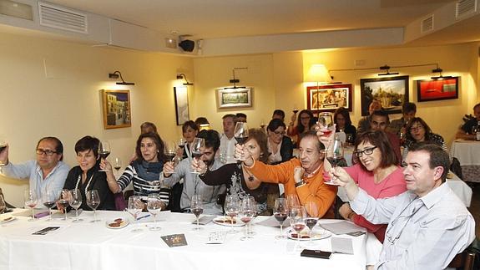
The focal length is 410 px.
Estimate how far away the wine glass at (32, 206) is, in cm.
315.8
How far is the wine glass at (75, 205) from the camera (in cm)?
307.8
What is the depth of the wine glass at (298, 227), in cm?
241.4
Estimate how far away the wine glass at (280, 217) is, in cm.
251.0
